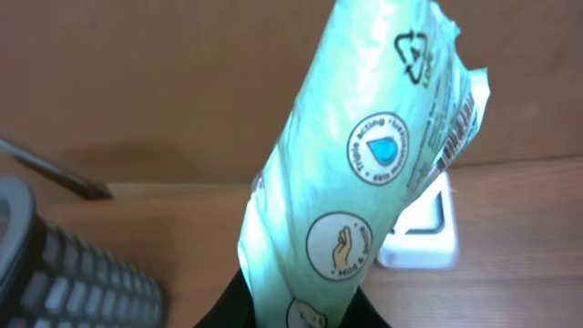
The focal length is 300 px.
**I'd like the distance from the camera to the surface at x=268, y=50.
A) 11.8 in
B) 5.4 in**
A

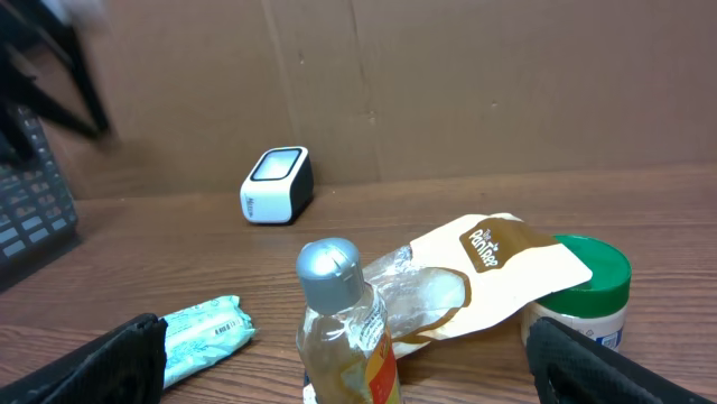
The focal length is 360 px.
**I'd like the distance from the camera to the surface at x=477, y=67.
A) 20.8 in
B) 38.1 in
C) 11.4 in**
A

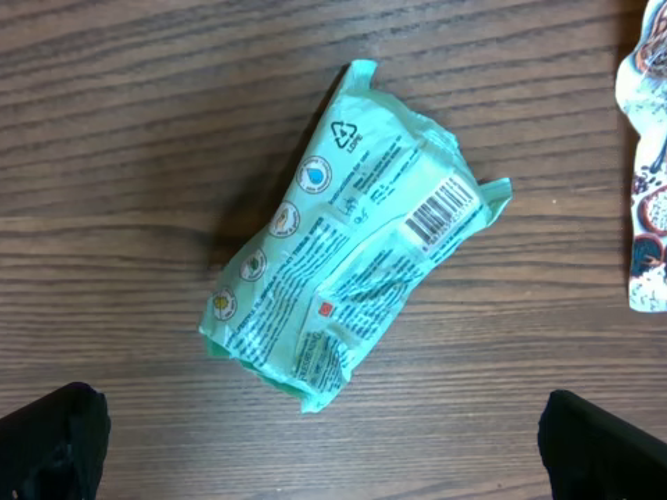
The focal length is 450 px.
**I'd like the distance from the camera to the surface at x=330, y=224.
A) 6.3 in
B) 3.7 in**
A

